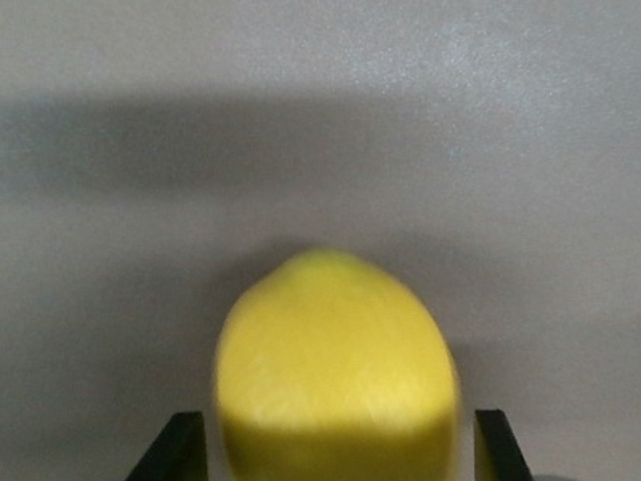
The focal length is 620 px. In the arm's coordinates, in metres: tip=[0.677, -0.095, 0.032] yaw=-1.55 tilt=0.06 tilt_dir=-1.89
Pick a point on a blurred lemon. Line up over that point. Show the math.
Blurred lemon: pixel (335, 406)
Going straight down, the gripper lands at: (339, 432)
Offset right in the picture ≈ -0.001 m
Offset up in the picture ≈ 0.020 m
Picture right, in the arm's axes = (cos(yaw), sin(yaw)) = (cos(-1.55), sin(-1.55)) = (0.021, -1.000)
Picture up, in the arm's axes = (-sin(yaw), cos(yaw)) = (1.000, 0.021)
Move = offset right × picture right + offset up × picture up = -0.001 × (0.021, -1.000) + 0.020 × (1.000, 0.021) = (0.020, 0.001) m
Goal = tip + move = (0.677, -0.095) + (0.020, 0.001) = (0.697, -0.094) m
Distance to move = √(0.020² + 0.001²) = 0.02002 m
Lined up before moving (within 0.02 m)? 0.02002 ≥ 0.02, so no
